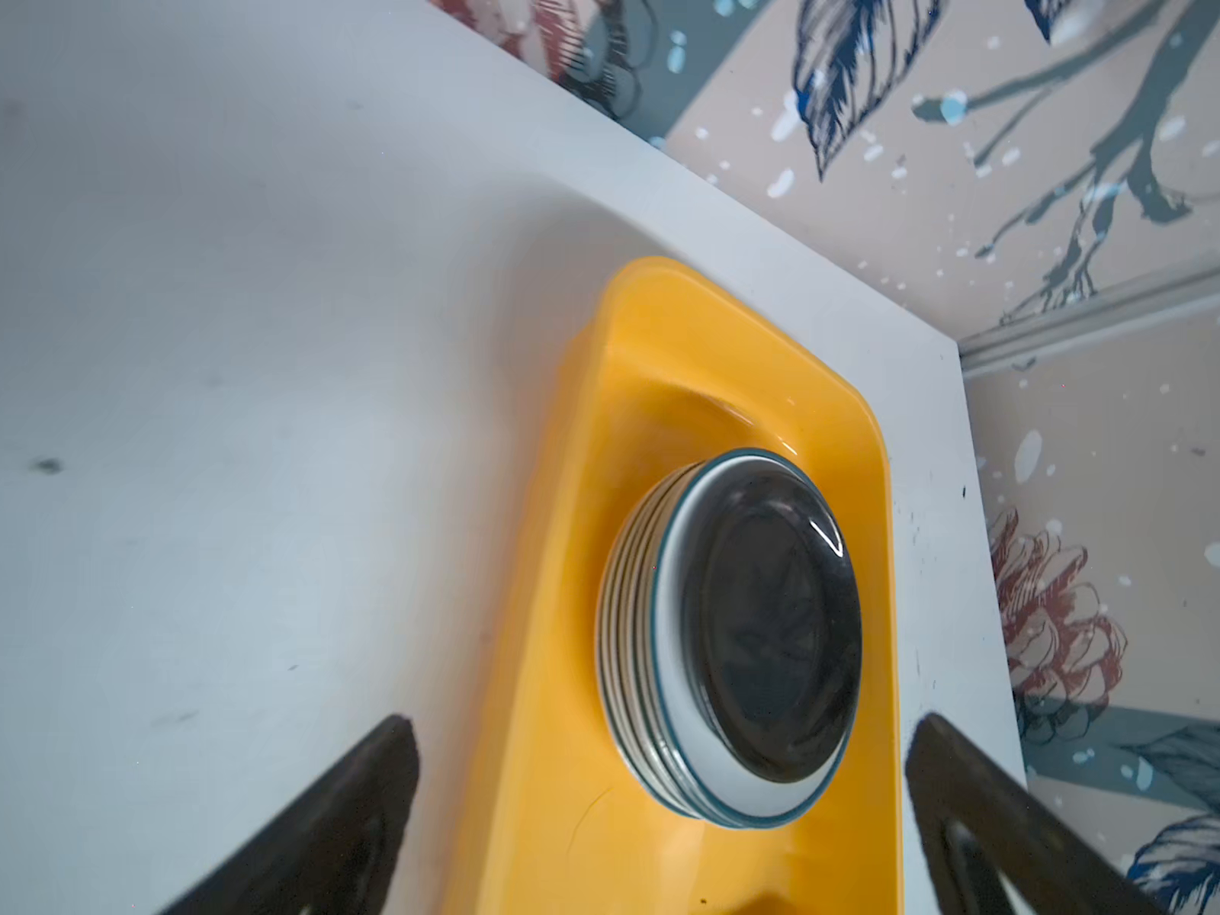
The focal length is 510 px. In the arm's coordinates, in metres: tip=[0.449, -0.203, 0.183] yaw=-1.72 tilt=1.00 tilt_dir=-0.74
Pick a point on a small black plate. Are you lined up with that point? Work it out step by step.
Small black plate: at (772, 601)
Spot straight below the gripper: (402, 673)
Error right in the image ≈ 0.178 m
Error up in the image ≈ 0.028 m
Image right, in the arm's axes = (cos(yaw), sin(yaw)) = (cos(-1.72), sin(-1.72)) = (-0.149, -0.989)
Image up, in the arm's axes = (-sin(yaw), cos(yaw)) = (0.989, -0.149)
Move = error right * image right + error up * image up = 0.178 * (-0.149, -0.989) + 0.028 * (0.989, -0.149) = (0.001, -0.180) m
Goal = tip + move = (0.449, -0.203) + (0.001, -0.180) = (0.450, -0.383) m
Length of the move = sqrt(0.001^2 + (-0.180)^2) = 0.180 m
Lined up (within 0.02 m)? 0.180 >= 0.02, so no
